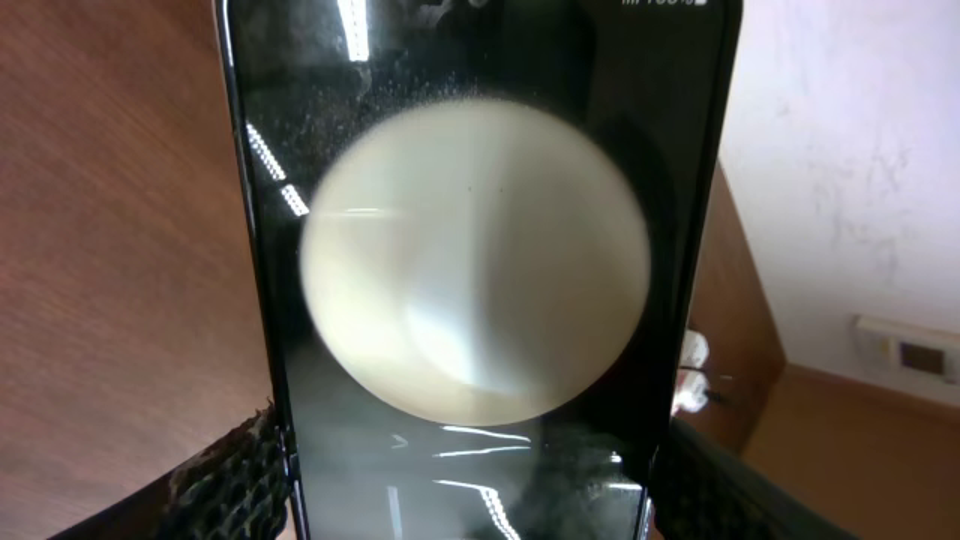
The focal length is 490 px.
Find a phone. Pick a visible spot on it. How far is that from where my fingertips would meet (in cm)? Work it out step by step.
Where the fingertips would meet: pixel (475, 443), depth ~ 9.5 cm
Phone: pixel (618, 65), depth ~ 7.8 cm
Forward = object depth - fingertip depth = 7.8 - 9.5 = -1.7 cm
Right of the fingertips ~ 2.3 cm
Down from the fingertips ~ -6.7 cm
Total distance = sqrt(forward**2 + right**2 + down**2) = sqrt((-1.7)**2 + 2.3**2 + (-6.7)**2) = 7.3 cm
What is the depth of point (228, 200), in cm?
31.8
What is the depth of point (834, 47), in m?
0.486
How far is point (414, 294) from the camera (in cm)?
8.8
